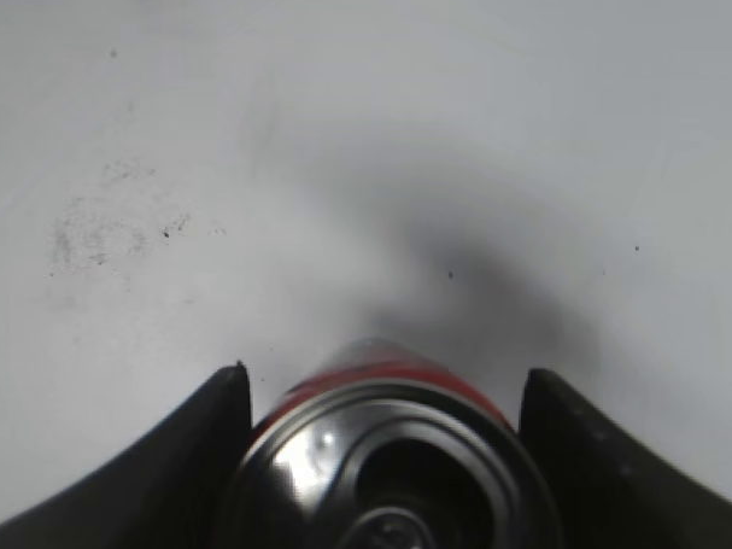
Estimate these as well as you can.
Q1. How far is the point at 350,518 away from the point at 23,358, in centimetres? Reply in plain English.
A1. The point at 350,518 and the point at 23,358 sit about 17.8 centimeters from each other.

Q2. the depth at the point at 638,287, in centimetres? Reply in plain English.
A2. The distance between the lens and the point at 638,287 is 23.6 centimeters.

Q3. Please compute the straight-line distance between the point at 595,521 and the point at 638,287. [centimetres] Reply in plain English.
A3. Measured point to point, the point at 595,521 and the point at 638,287 are 17.1 centimeters apart.

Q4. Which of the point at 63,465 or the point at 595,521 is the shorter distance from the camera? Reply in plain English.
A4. For the point at 63,465 versus the point at 595,521, closer to the camera is the point at 595,521.

